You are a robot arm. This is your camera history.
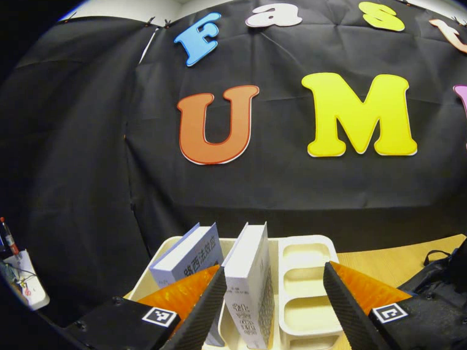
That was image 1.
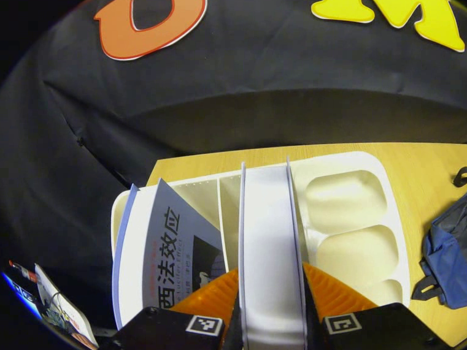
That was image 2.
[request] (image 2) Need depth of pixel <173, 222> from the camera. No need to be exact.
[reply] 6 inches
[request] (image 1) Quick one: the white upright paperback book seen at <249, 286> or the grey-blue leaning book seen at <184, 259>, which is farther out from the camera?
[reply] The grey-blue leaning book
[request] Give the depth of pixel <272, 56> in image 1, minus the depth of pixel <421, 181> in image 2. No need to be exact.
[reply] 10 inches
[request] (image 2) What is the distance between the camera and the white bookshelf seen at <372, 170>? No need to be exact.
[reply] 7 inches
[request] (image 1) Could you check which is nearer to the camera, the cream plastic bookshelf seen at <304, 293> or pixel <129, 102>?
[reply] The cream plastic bookshelf seen at <304, 293>
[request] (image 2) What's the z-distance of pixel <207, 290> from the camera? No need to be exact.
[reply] 4 inches
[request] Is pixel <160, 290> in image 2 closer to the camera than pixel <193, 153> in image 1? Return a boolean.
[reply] True
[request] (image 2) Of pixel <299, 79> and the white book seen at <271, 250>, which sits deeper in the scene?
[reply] Pixel <299, 79>
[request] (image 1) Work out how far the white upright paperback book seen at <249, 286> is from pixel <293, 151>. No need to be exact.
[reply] 18 inches
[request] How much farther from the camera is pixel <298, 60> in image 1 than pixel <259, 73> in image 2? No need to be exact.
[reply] 7 inches
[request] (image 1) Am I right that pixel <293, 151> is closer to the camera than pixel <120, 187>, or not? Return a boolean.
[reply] True
